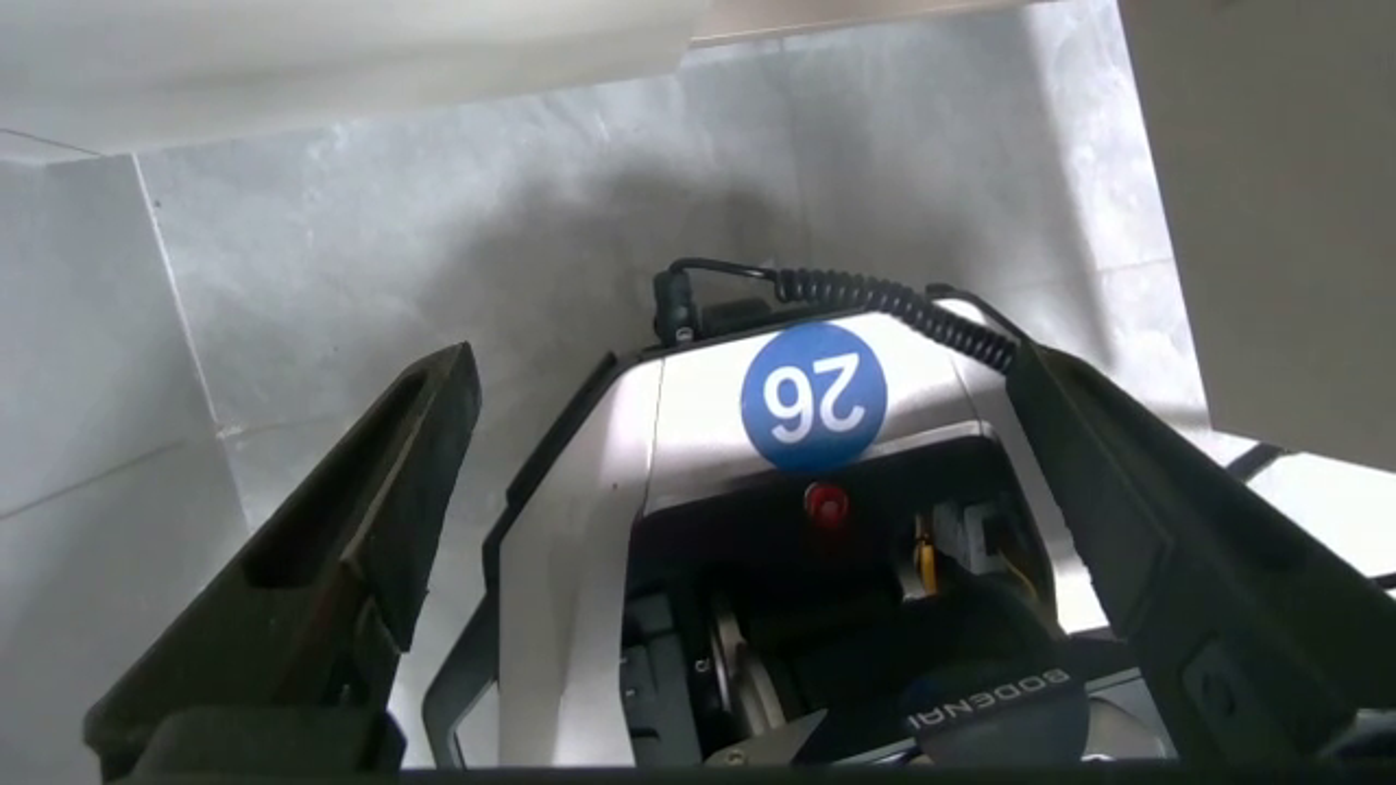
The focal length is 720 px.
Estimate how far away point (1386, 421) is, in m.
0.487
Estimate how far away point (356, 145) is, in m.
0.563
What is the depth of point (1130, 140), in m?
0.695
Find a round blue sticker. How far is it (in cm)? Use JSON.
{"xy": [816, 382], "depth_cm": 45.5}
